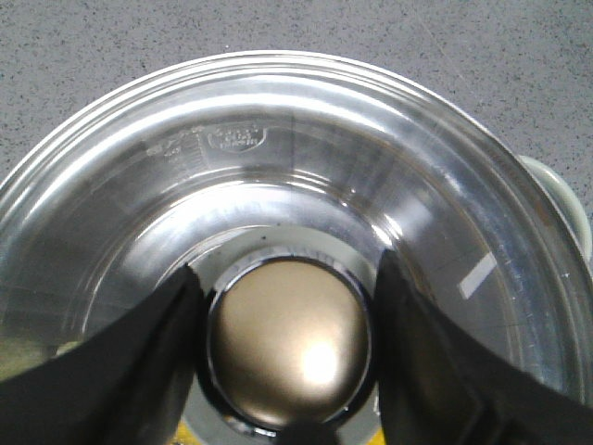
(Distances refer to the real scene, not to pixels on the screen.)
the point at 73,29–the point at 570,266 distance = 364 mm
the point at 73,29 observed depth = 353 mm
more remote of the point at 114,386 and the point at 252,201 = the point at 252,201
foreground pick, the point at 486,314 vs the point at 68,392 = the point at 68,392
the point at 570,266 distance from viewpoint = 178 mm
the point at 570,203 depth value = 207 mm
